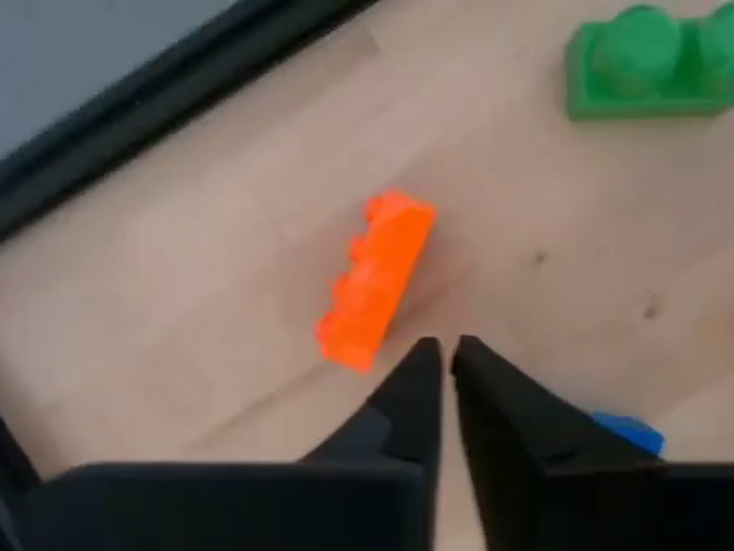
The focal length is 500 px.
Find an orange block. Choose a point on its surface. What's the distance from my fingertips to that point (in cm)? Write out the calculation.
Where the fingertips would meet: at (447, 366), depth ≈ 11.0 cm
Orange block: at (378, 279), depth ≈ 18.0 cm
Ahead = object depth − fingertip depth = 18.0 − 11.0 = 7.0 cm
Right of the fingertips ≈ -1.8 cm
Down from the fingertips ≈ -1.9 cm
Total distance = √(ahead² + right² + down²) = √(7.0² + (-1.8)² + (-1.9)²) = 7.5 cm
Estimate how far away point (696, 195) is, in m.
0.20
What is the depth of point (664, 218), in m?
0.21
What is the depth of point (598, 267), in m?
0.21
